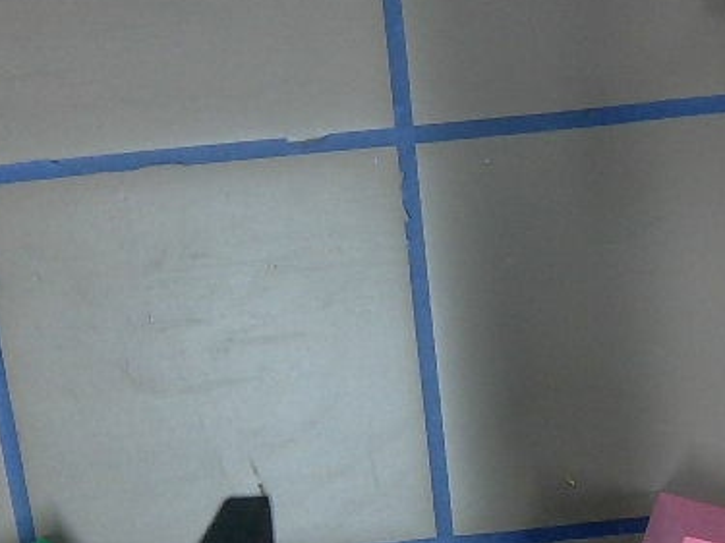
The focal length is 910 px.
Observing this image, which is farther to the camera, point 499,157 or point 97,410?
point 97,410

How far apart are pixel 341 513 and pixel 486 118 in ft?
0.786

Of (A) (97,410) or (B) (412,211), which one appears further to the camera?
(A) (97,410)

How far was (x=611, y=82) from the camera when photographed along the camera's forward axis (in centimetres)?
47.7

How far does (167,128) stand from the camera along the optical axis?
1.659ft

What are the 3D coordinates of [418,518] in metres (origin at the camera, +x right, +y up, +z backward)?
(0.032, -0.144, -0.522)

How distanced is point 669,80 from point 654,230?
8.2 cm

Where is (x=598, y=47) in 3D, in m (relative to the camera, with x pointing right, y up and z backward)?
(0.126, 0.120, -0.476)

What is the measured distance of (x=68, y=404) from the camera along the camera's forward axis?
0.533 metres

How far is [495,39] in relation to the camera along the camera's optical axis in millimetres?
481

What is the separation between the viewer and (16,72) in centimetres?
50.9

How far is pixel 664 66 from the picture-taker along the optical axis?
47.3 centimetres

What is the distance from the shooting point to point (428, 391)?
511mm

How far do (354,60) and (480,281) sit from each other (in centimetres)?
13.7

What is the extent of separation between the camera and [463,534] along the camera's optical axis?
521mm

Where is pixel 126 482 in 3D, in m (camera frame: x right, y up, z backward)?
(-0.134, -0.121, -0.537)

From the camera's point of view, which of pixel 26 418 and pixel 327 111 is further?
pixel 26 418

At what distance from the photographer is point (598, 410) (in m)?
0.503

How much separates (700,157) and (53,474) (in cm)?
40.6

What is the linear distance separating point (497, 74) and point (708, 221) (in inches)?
5.57

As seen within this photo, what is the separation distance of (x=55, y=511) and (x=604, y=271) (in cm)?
34.3
